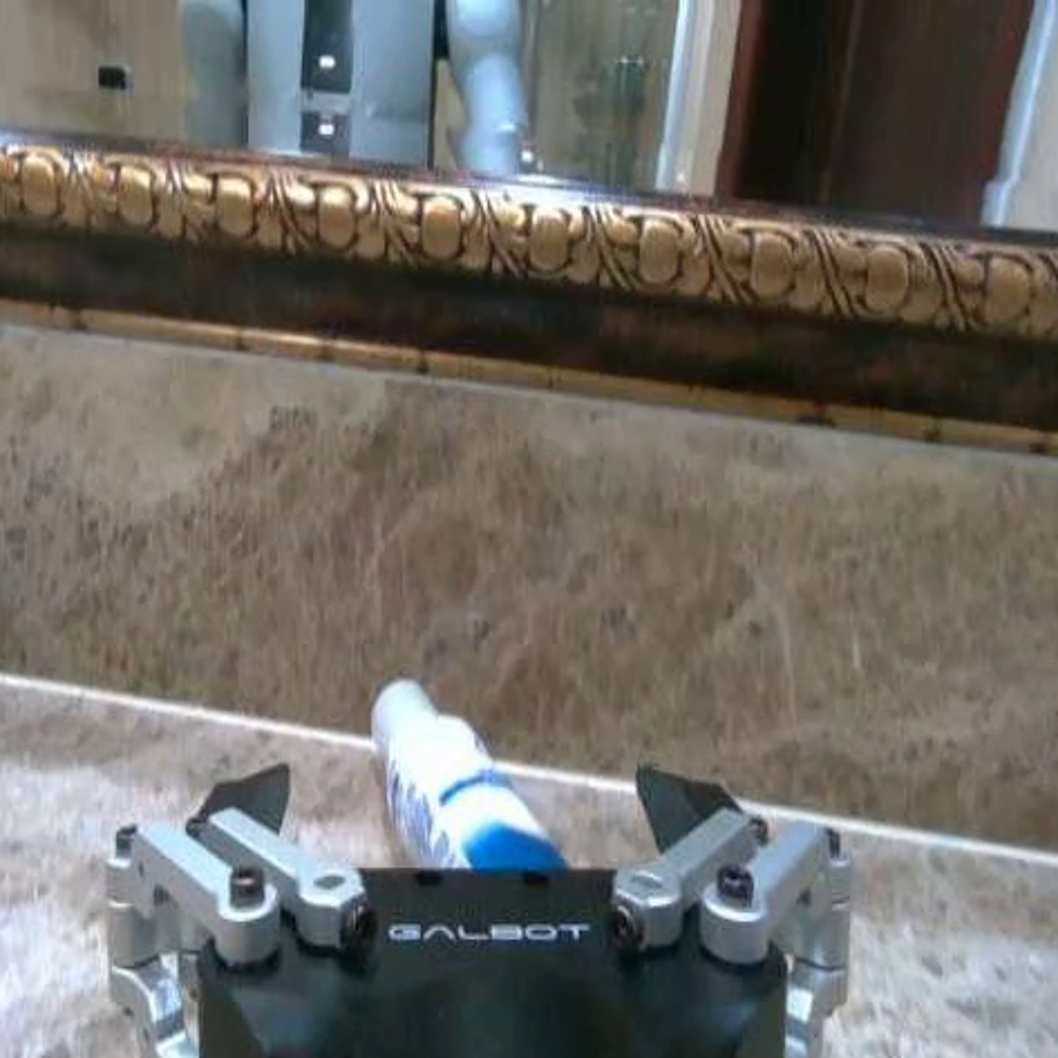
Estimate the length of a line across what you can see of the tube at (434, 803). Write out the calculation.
Actual size ≈ 4.1 cm
Opposite edges: (394, 833), (492, 762)
Size in pixels = sqrt((492 - 394)^2 + (833 - 762)^2) = 121 px
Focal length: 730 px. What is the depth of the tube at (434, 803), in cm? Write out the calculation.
Depth = focal length * actual size / size in pixels = 730 * 4.1 / 121 = 24.7 cm
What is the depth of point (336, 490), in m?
0.302
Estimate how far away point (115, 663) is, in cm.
33.2
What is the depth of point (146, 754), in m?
0.305
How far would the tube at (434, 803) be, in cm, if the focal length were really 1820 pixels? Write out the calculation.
Depth = focal length * actual size / size in pixels = 1820 * 4.1 / 121 = 61.7 cm
